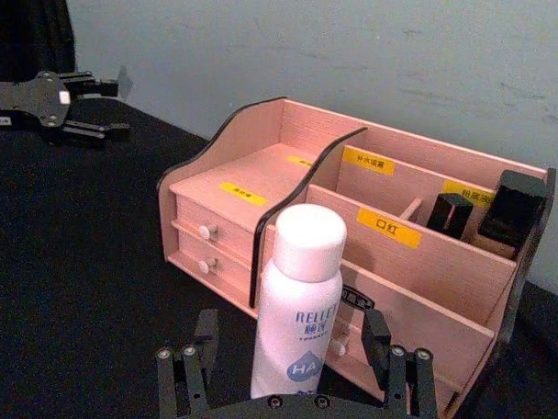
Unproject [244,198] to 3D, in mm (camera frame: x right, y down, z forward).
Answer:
(-30, -9, 319)

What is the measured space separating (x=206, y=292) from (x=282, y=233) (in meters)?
0.184

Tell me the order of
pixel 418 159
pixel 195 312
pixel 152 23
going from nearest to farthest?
pixel 195 312 → pixel 418 159 → pixel 152 23

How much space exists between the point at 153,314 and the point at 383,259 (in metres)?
0.195

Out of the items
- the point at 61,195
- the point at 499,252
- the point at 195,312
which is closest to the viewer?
the point at 499,252

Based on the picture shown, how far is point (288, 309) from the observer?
0.601ft

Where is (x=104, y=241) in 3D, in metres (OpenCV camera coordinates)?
(-0.186, 0.034, 0.380)

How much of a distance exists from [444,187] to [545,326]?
0.535 ft

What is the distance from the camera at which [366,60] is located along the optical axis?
430mm

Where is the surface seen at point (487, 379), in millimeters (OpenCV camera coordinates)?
(112, 92, 195)

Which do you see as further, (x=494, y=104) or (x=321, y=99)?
(x=321, y=99)

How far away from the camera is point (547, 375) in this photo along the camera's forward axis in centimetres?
28.5

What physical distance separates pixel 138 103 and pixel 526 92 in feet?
2.336

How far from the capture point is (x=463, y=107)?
38.3 centimetres

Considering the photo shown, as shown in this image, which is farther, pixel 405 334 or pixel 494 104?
pixel 494 104

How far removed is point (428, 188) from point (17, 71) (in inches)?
36.81

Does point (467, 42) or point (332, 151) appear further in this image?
point (467, 42)

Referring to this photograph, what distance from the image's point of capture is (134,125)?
2.272 feet

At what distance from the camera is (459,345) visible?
21.3cm

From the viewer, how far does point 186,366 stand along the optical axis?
12.9cm

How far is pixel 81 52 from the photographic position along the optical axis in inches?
34.05

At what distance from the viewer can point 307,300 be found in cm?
18.0

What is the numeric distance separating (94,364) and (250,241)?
14.4cm
